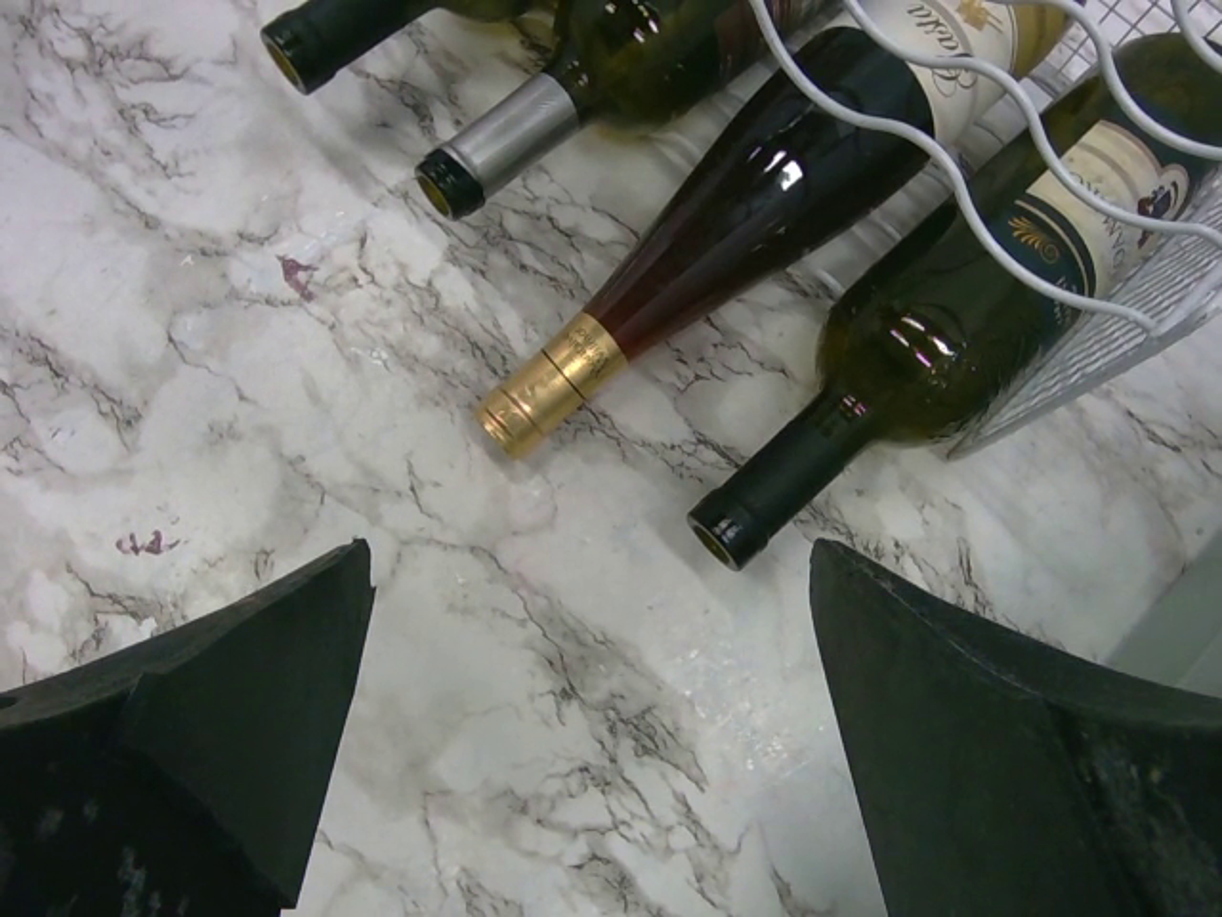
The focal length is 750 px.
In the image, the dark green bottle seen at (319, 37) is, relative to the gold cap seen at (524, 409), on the left.
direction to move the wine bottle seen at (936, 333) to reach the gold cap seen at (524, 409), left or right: left
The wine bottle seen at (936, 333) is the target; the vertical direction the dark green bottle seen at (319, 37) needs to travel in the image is down.
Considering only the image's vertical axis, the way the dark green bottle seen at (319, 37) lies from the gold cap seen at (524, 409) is up.
